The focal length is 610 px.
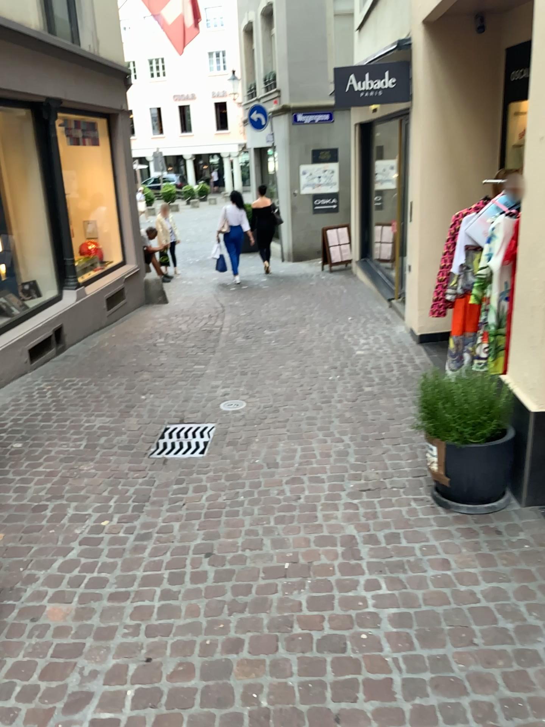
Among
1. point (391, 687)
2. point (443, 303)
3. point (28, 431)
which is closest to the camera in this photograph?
point (391, 687)

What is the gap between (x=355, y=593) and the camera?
2.44m

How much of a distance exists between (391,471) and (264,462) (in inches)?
30.2

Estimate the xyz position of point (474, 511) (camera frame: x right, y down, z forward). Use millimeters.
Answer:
(983, 754, 2949)

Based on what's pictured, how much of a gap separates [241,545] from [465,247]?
2.16 metres

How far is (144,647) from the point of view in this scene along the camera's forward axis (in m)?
2.22

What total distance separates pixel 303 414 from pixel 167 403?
114 cm

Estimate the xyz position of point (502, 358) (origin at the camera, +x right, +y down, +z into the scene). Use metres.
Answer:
(1.34, 0.01, 3.54)

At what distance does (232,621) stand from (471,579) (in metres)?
0.97

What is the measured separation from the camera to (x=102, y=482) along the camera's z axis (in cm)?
354

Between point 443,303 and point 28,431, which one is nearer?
point 443,303

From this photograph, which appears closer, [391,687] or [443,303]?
[391,687]

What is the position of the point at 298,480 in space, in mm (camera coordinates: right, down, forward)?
(151, 704, 3443)

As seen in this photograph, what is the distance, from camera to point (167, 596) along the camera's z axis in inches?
98.3

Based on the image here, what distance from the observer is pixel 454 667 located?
203cm

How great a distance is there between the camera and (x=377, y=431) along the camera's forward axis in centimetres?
405

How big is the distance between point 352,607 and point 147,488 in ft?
4.98

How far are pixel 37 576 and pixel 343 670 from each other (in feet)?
4.60

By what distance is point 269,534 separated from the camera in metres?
2.91

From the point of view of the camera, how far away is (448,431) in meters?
2.89

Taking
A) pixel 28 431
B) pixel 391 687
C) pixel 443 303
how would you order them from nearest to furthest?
pixel 391 687 → pixel 443 303 → pixel 28 431

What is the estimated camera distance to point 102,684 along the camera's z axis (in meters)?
2.06
